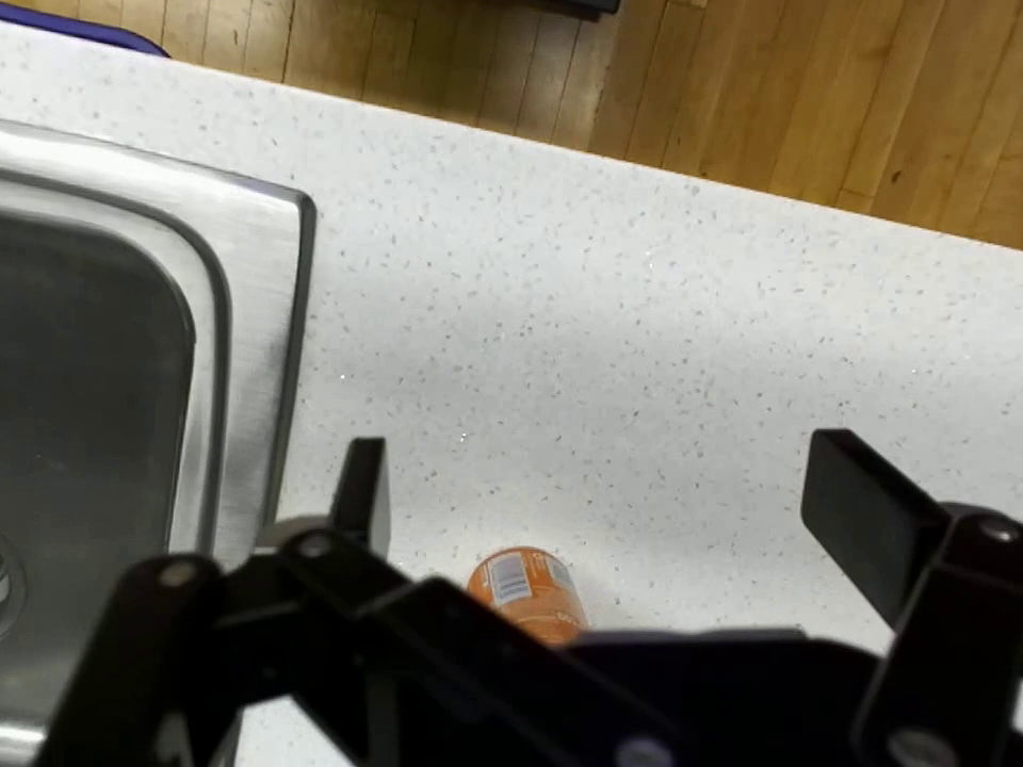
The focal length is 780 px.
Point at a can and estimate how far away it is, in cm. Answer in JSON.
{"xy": [521, 584], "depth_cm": 38.3}
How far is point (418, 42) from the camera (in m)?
0.984
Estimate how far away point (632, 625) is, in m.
0.428
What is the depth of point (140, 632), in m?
0.097
